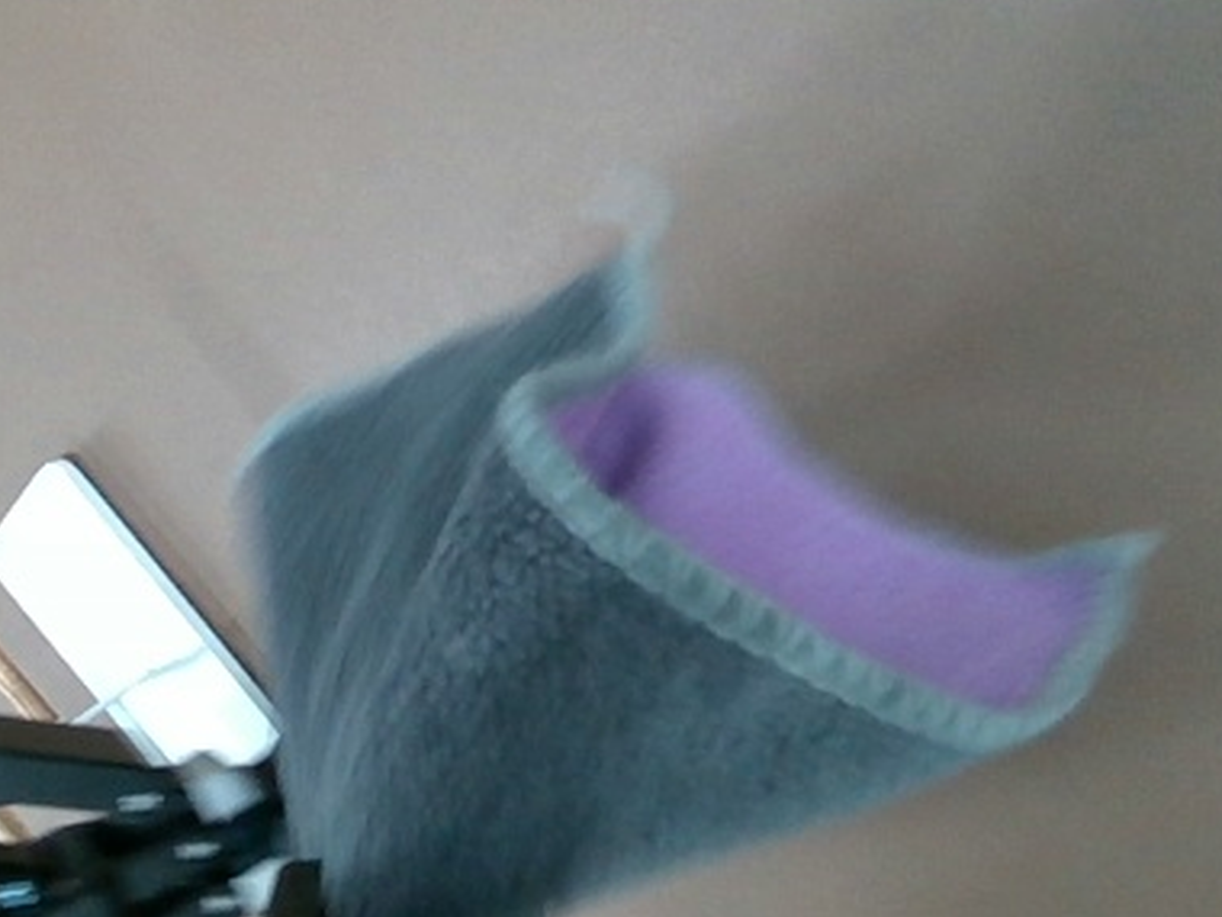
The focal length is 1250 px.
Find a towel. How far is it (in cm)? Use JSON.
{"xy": [596, 641], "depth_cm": 12.1}
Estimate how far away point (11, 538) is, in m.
0.710
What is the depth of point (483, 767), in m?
0.129
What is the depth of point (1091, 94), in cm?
39.5
